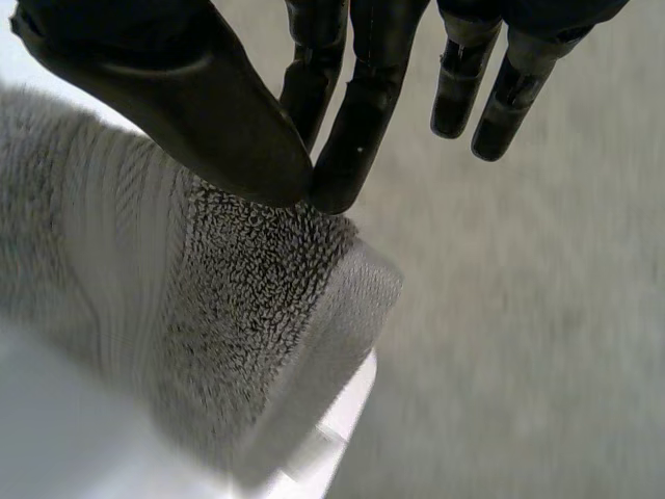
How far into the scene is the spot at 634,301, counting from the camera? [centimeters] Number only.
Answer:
52.3
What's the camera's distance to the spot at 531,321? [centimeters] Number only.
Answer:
56.8
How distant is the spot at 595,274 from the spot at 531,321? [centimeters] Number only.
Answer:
10.2
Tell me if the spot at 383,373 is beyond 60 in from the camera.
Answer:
no
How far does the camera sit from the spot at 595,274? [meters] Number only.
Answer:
0.531
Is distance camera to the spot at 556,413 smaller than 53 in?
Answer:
yes
